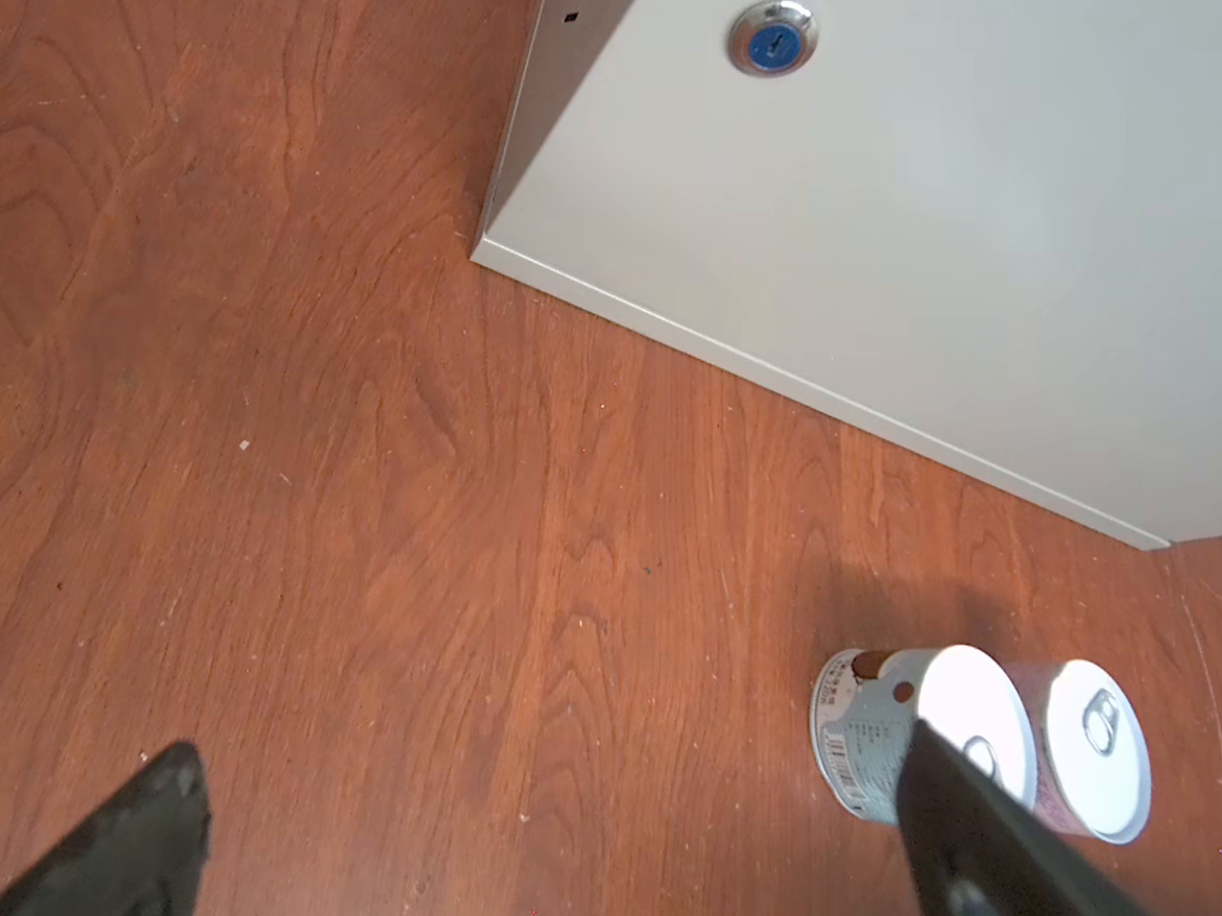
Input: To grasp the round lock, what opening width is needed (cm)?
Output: about 2.6 cm
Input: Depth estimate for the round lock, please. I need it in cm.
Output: about 21.8 cm
